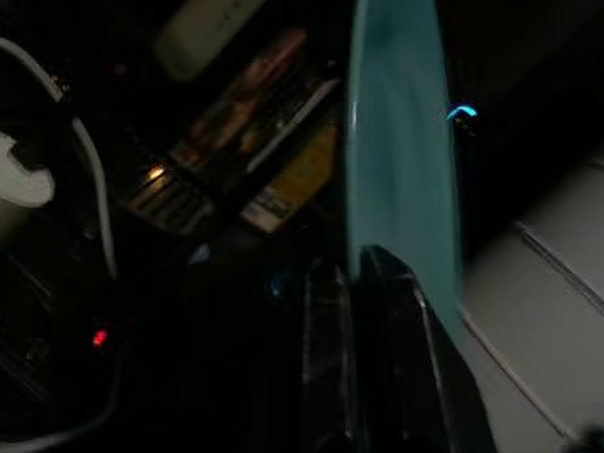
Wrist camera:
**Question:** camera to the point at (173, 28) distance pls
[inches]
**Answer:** ~17.0 inches

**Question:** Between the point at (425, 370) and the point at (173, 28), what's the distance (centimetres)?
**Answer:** ~41.9 centimetres

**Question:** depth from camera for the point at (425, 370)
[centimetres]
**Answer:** ~7.1 centimetres

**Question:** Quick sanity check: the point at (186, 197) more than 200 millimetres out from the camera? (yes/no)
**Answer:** yes

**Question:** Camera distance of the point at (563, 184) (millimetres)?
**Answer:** ~528 millimetres

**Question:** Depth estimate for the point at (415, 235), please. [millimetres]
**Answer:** ~229 millimetres

